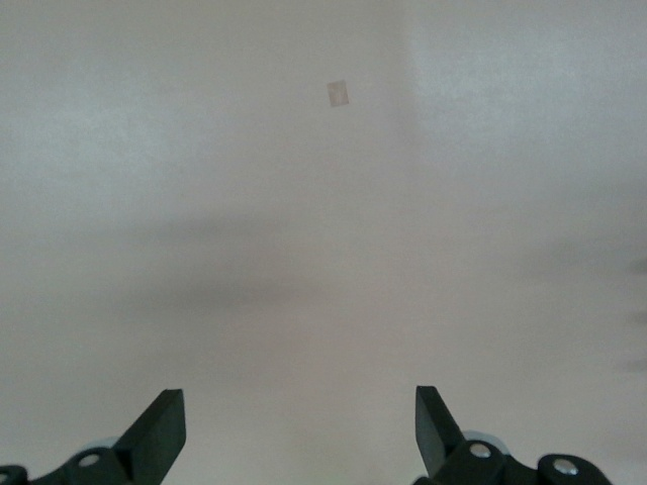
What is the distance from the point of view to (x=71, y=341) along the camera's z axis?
0.606 metres

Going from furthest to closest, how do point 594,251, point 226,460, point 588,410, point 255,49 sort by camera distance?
point 226,460, point 588,410, point 594,251, point 255,49

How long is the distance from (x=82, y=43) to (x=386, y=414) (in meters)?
0.673

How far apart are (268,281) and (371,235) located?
0.162 meters

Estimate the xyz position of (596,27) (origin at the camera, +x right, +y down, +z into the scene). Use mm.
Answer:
(325, -264, 469)

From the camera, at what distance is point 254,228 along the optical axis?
1.802 feet

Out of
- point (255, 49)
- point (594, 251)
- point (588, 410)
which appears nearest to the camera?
point (255, 49)

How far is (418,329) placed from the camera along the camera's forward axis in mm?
571

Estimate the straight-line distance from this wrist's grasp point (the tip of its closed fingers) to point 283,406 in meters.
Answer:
0.490

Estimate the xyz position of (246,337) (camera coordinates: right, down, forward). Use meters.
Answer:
(-0.121, 0.137, 0.589)

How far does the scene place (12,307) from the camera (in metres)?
0.597

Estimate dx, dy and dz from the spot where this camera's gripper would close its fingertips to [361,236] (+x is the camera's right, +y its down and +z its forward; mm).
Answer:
(58, -76, 379)

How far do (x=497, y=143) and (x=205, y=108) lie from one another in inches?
15.15

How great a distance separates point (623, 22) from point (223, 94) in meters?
0.495

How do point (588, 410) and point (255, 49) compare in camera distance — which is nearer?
point (255, 49)

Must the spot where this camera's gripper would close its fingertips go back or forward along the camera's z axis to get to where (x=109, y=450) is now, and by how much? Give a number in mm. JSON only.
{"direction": "back", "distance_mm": 56}

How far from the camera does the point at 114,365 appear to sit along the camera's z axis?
612mm

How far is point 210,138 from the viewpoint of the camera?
52.3 cm

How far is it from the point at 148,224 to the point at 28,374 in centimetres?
33.2

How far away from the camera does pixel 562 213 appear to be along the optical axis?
522mm

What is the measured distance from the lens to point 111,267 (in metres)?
0.574

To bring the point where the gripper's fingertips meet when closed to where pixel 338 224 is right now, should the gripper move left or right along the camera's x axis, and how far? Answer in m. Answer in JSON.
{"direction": "right", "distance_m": 0.026}

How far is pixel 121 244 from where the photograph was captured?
56.5cm

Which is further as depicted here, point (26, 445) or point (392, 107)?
point (26, 445)

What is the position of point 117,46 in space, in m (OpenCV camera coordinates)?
(-0.270, -0.259, 0.502)

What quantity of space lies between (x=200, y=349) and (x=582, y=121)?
616 millimetres

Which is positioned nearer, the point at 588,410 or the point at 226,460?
the point at 588,410
